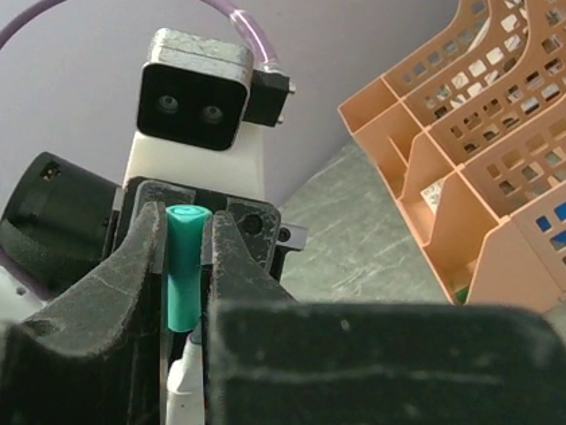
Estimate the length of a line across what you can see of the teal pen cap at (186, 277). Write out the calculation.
Real size: about 3.1 cm
Endpoints: (184, 333), (189, 205)
Apparent size = sqrt((189 - 184)^2 + (333 - 205)^2) = 128 px
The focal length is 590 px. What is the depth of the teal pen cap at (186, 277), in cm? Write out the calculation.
Depth = focal length * real size / apparent size = 590 * 3.1 / 128 = 14.3 cm
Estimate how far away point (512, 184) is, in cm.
47.2
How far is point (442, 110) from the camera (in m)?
0.62
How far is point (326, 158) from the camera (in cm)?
83.6
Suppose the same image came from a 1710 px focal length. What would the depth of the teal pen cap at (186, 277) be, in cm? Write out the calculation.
Depth = focal length * real size / apparent size = 1710 * 3.1 / 128 = 41.4 cm
